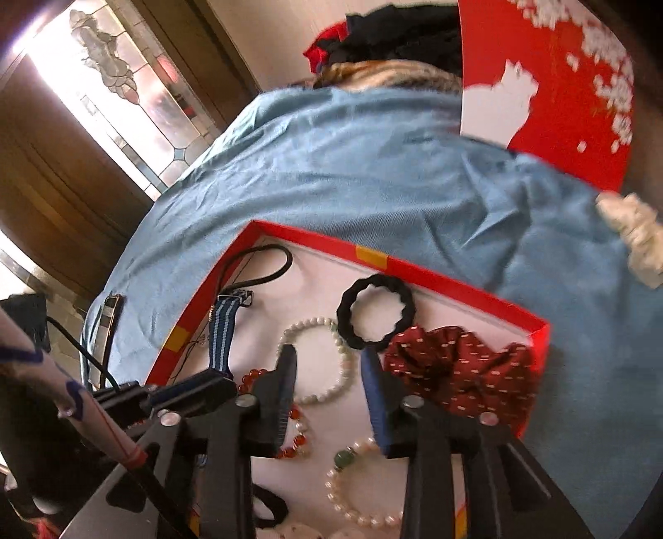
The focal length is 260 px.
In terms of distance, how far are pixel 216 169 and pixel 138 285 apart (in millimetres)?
240

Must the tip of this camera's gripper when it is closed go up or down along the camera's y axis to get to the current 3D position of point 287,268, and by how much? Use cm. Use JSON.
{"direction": "up", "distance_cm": 5.1}

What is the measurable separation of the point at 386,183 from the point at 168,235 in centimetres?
30.9

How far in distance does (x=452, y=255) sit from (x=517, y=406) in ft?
0.41

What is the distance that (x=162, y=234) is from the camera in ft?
1.13

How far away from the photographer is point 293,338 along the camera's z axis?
0.18 m

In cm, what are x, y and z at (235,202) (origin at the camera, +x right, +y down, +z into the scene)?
(-11.8, -10.7, 30.2)

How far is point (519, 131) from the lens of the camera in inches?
7.52

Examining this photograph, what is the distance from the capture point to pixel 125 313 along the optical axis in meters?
0.29

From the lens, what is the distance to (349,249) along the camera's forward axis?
187mm

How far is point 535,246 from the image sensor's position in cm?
16.4

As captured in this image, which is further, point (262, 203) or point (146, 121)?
point (146, 121)

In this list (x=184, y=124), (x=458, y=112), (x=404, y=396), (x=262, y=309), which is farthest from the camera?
(x=184, y=124)

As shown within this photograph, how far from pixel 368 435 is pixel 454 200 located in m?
0.20

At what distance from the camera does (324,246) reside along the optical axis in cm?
20.3

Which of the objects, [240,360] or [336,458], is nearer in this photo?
[336,458]

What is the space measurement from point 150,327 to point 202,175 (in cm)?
29.3

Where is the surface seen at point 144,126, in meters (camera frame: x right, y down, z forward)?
(-0.581, -0.506, 0.530)

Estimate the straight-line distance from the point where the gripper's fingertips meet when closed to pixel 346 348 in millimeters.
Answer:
42

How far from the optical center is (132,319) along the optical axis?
0.897 ft

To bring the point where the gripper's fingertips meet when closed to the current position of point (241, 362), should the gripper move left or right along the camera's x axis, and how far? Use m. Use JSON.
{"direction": "left", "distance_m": 0.069}

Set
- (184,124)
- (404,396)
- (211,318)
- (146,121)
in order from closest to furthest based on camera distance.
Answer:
(404,396) → (211,318) → (146,121) → (184,124)

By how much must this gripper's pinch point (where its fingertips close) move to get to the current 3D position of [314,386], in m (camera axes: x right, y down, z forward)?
(-0.010, 0.031, 0.033)

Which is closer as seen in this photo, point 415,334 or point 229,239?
point 415,334

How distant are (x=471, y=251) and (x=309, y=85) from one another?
445mm

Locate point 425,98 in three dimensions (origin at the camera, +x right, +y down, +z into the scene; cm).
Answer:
(14.4, -27.5, 28.0)

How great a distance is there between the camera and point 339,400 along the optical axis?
0.503ft
